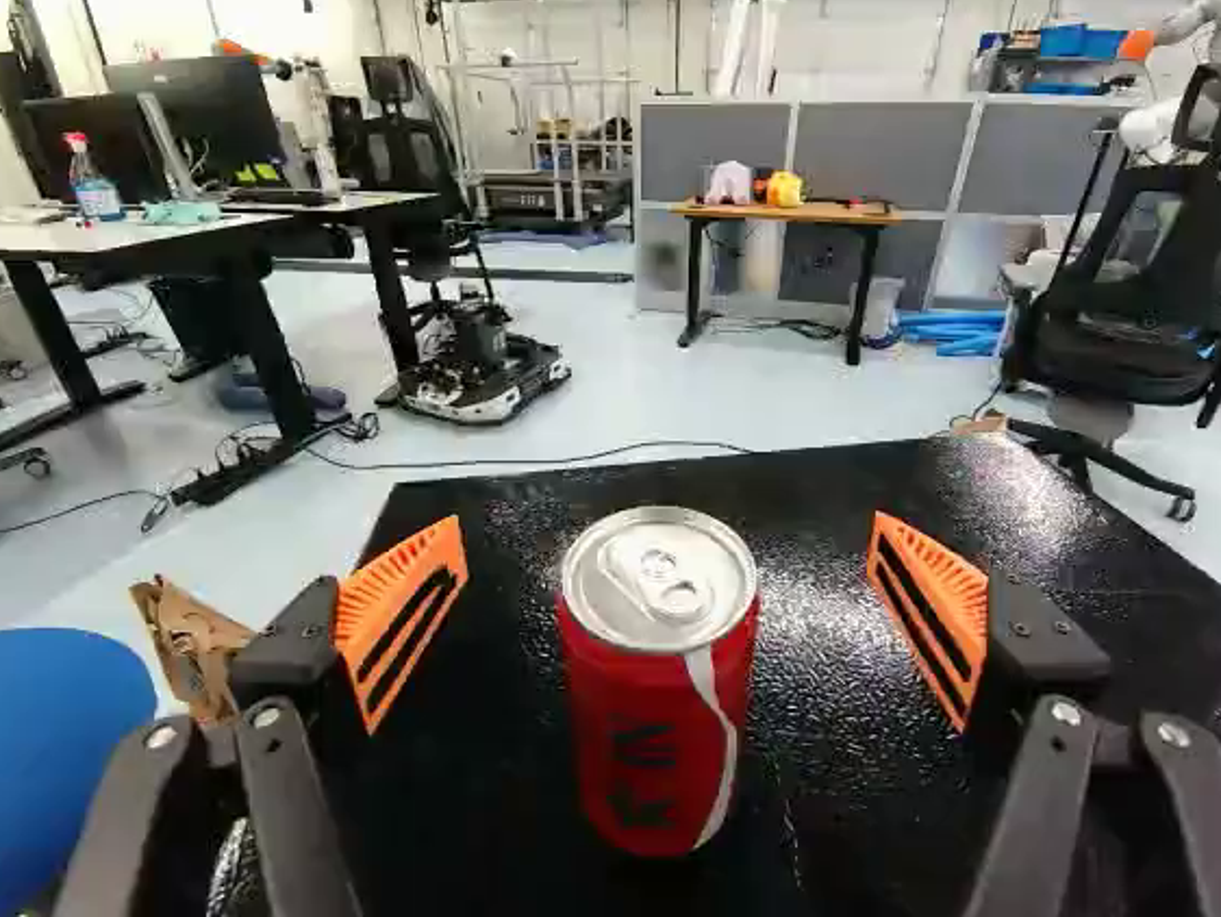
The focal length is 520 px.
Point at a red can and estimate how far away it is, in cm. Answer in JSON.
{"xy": [659, 713], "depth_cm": 13.8}
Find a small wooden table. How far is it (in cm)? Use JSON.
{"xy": [781, 214], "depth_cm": 229.7}
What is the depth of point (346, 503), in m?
1.592
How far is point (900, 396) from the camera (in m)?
2.288
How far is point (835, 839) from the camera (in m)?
0.177
